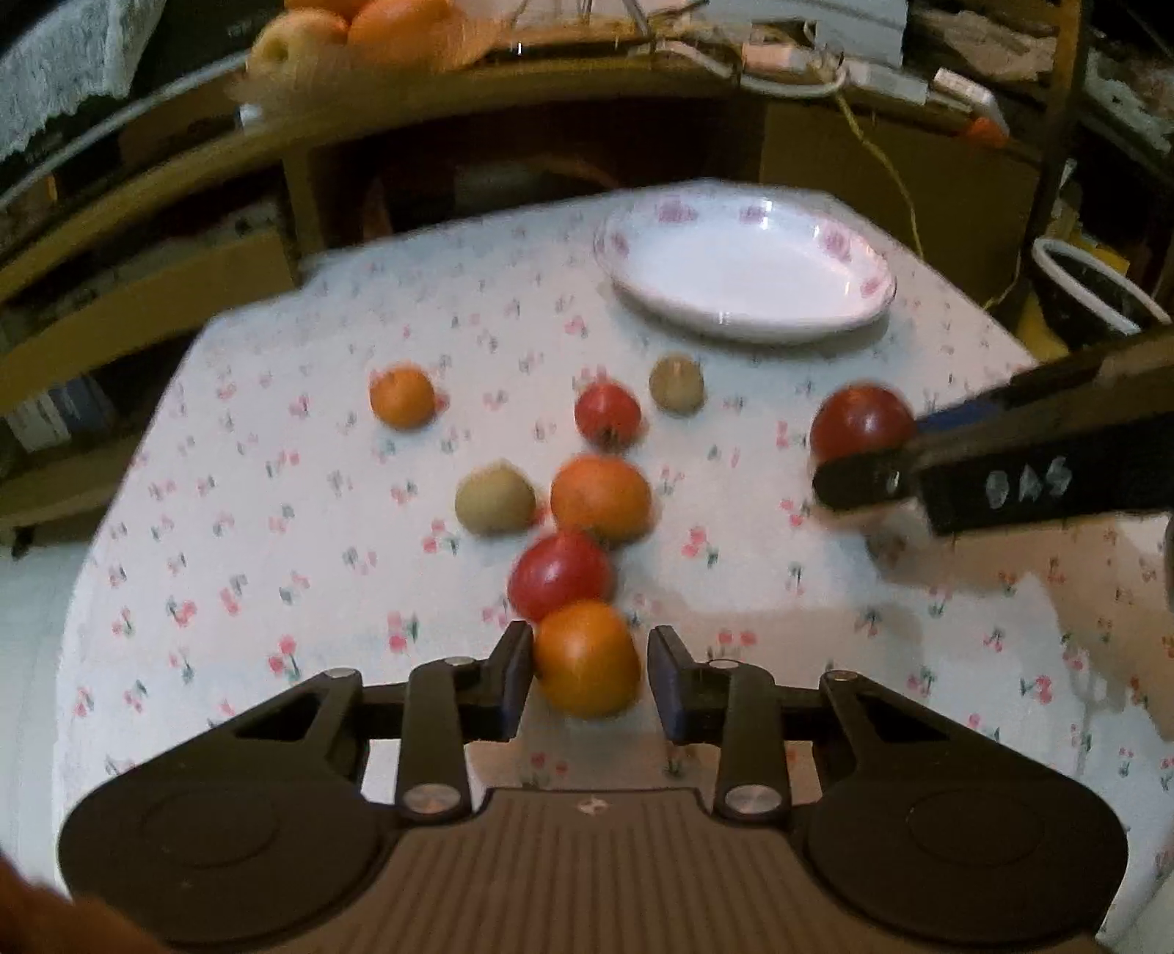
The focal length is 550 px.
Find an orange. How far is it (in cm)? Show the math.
Pixel: (585, 654)
Edge pixels: (564, 607), (606, 716)
Apparent size = sqrt((606 - 564)**2 + (716 - 607)**2) = 117 px
True size ~ 3.1 cm
Distance from the camera = focal length * true size / apparent size = 550 * 3.1 / 117 = 14.6 cm
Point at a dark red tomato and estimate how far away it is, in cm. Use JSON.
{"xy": [862, 419], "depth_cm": 16.3}
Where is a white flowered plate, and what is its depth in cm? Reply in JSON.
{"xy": [743, 266], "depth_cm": 31.6}
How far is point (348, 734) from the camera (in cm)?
7.8
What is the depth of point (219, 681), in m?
0.161
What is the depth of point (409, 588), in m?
0.189
